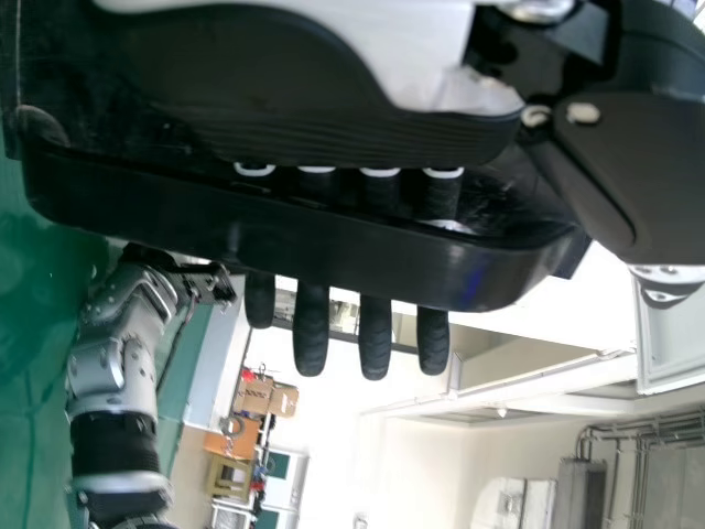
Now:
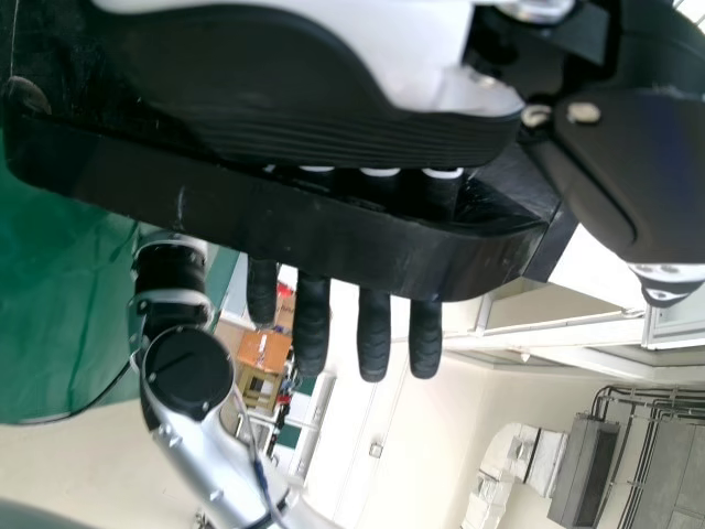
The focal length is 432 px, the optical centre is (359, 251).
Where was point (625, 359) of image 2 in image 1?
[603, 398]
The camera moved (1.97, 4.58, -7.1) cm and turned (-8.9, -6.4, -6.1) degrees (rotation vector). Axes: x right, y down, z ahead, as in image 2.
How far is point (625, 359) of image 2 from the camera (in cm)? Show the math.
Same point in image 1: (603, 398)
Lens distortion: too large to triangulate
Estimated depth ≈ 242.9 cm
